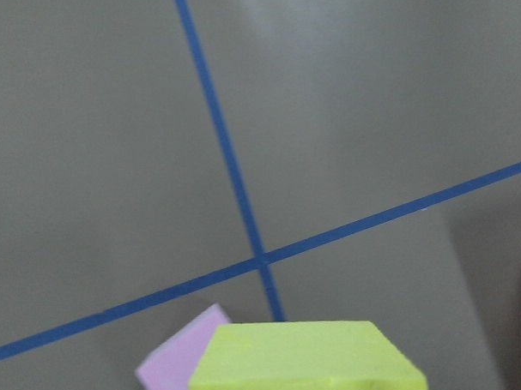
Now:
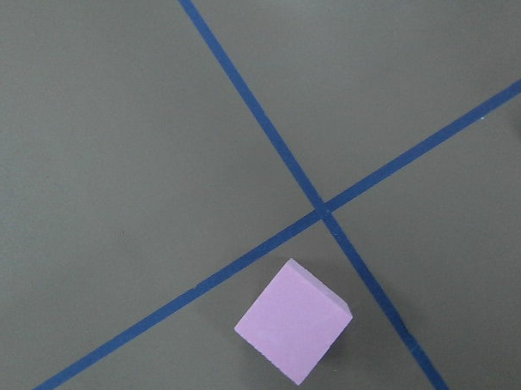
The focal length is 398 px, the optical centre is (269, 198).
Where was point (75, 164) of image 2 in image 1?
[36, 136]
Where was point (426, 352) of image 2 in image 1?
out of view
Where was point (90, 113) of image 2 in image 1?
[70, 85]
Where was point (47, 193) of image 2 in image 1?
out of view
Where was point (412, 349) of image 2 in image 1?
out of view
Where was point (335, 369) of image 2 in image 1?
out of view
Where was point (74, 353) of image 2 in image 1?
out of view
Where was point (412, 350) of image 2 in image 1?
out of view
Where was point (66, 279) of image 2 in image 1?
out of view
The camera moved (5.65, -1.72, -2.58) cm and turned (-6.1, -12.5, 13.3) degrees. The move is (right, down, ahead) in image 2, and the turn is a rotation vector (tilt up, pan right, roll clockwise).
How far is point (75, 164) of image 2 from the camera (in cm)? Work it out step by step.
In image 1: (36, 136)
Lens distortion: small
With the camera's turn undone = (36, 136) rotated by (6.1, 12.5, -13.3) degrees = (126, 142)
Parallax in x = 126 - 75 = 51 px
Pixels from centre = 126 - 269 = -143 px
Depth = (focal length * move right - pixels from centre * move ahead) / parallax = (398 * 5.65 - (-143) * (-2.58)) / 51 = (2248.7 - 368.94) / 51 = 1879.76 / 51 = 36.9 cm
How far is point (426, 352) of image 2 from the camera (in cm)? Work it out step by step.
In image 1: out of view, so can't triangulate
Estimated depth: about 33.1 cm
